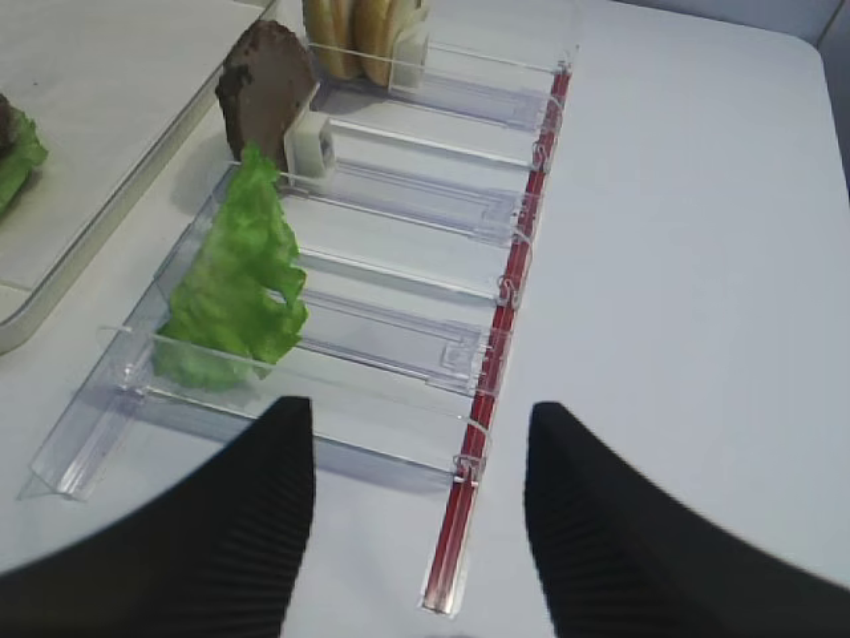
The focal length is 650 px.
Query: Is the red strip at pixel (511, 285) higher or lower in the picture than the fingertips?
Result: The red strip at pixel (511, 285) is higher in the picture.
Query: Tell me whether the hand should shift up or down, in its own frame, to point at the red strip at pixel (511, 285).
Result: To aim directly at the red strip at pixel (511, 285), the end effector must shift, in its own frame, down.
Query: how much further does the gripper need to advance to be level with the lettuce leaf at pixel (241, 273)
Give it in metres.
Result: 0.162 metres forward.
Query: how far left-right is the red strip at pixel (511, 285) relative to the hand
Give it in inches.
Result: Maybe 2.0 inches to the right.
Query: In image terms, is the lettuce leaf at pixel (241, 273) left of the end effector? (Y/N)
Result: Y
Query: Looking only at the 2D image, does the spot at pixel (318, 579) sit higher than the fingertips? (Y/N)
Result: N.
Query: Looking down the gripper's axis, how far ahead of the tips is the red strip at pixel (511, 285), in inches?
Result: 9.6 inches.
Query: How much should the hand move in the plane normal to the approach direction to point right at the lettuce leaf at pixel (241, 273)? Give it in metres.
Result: Move 0.080 metres to the left and 0.025 metres down.
